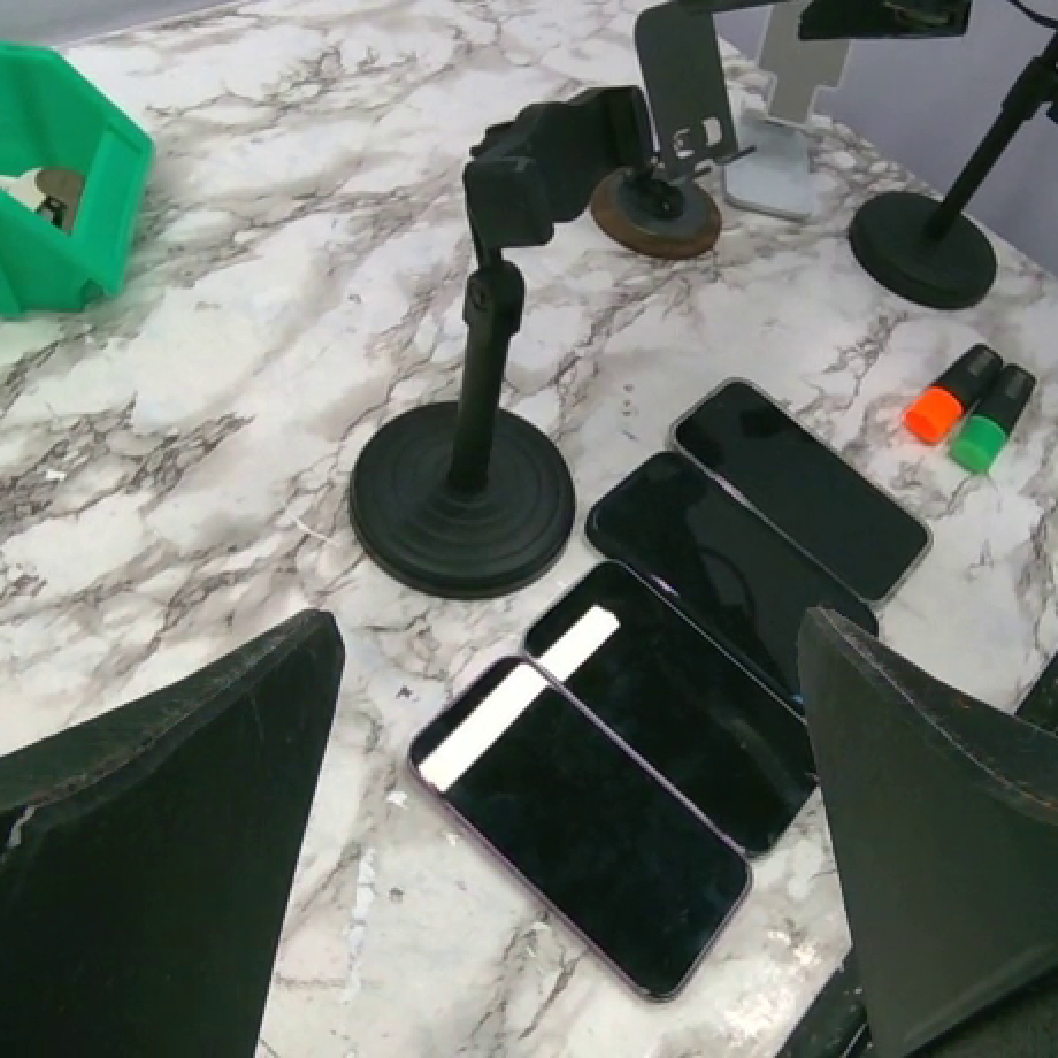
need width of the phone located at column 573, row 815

6.8 cm.

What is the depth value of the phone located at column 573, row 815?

37.6 cm.

